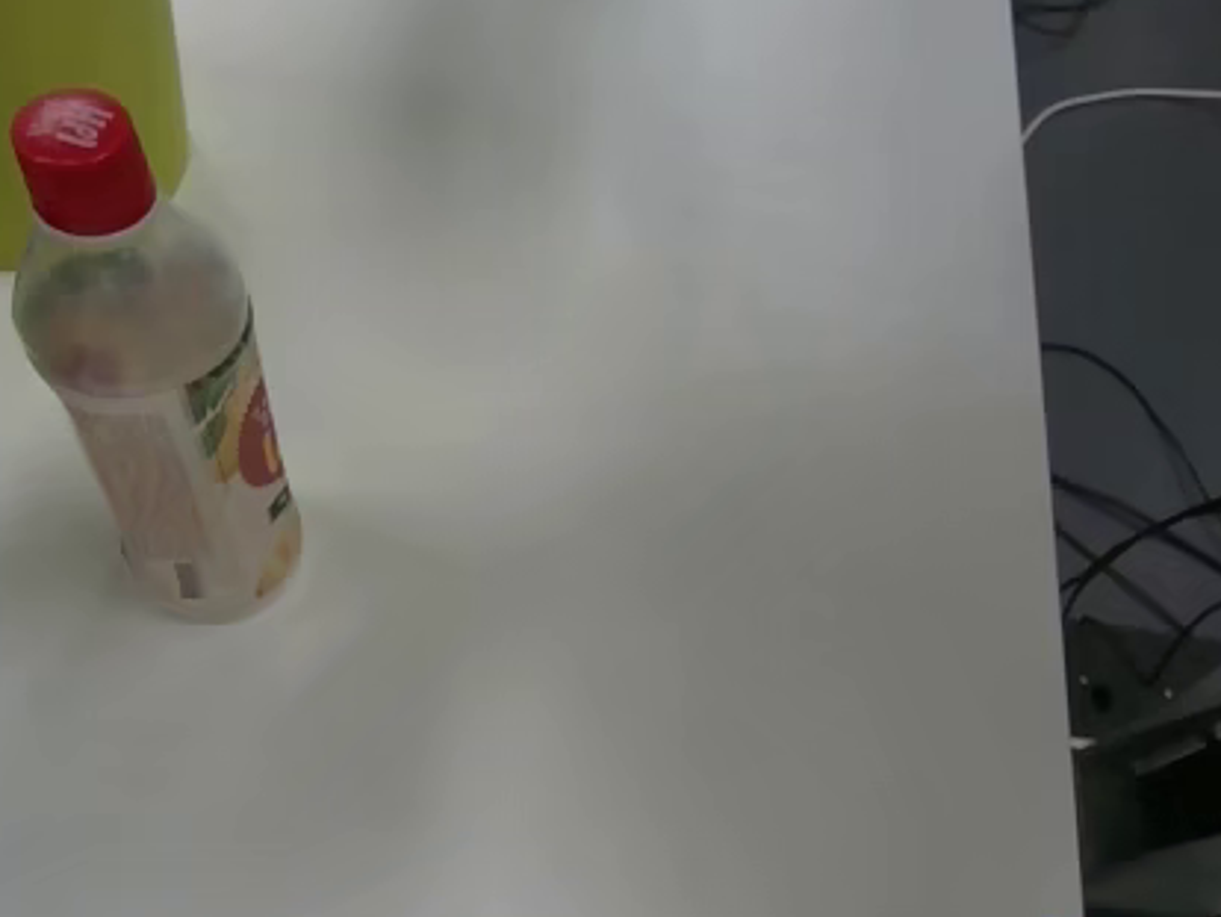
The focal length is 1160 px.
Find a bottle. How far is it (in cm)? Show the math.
Position in the image: (145, 334)
Edges: (60, 395), (249, 305)
Size in pixels = √((249 − 60)² + (395 − 305)²) = 209 px
Physical size ≈ 6.1 cm
Depth = focal length × physical size / size in pixels = 1160 × 6.1 / 209 = 33.9 cm
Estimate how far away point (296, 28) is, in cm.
64.0
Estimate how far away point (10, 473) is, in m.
0.489
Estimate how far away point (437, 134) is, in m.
0.612
